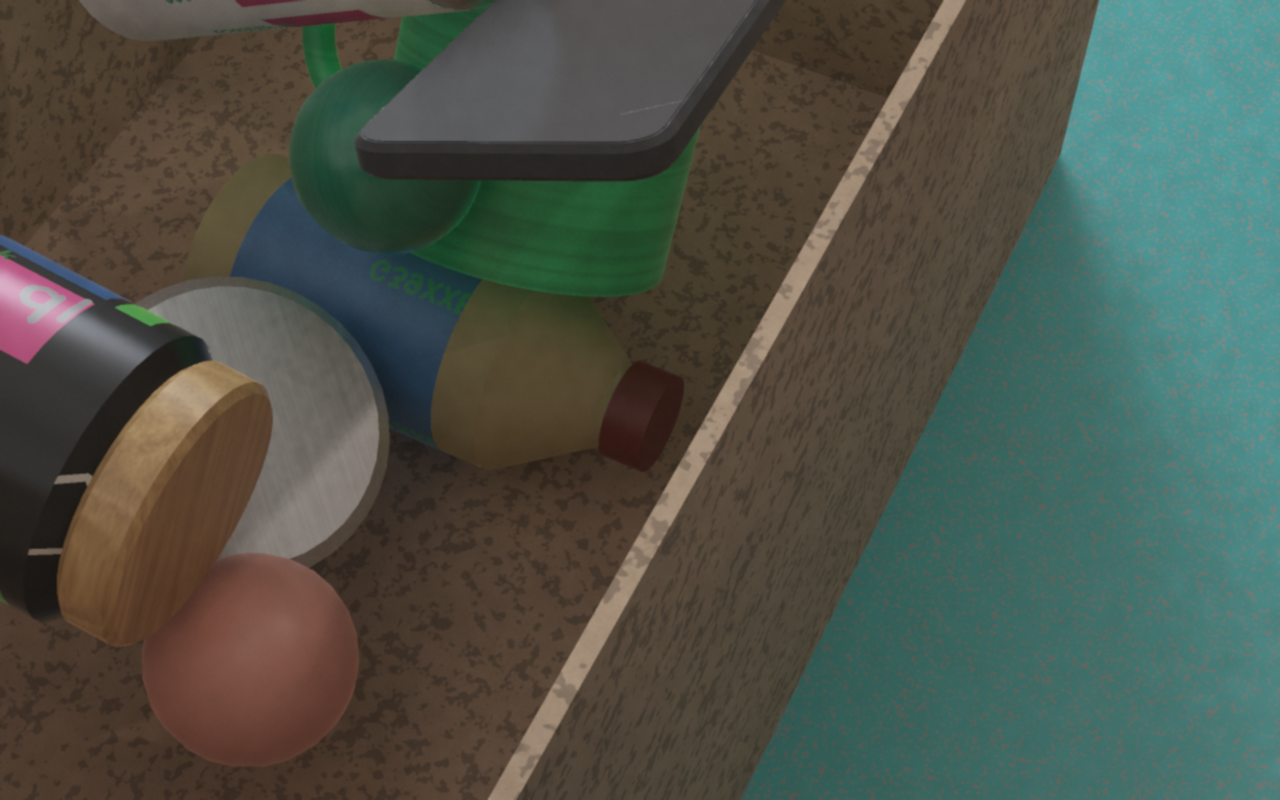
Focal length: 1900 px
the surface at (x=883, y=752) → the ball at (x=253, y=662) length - 183 mm
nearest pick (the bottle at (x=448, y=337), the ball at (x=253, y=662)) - The ball
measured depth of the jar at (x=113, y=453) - 408 mm
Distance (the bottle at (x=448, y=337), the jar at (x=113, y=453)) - 145 mm
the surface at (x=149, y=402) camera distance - 416 mm
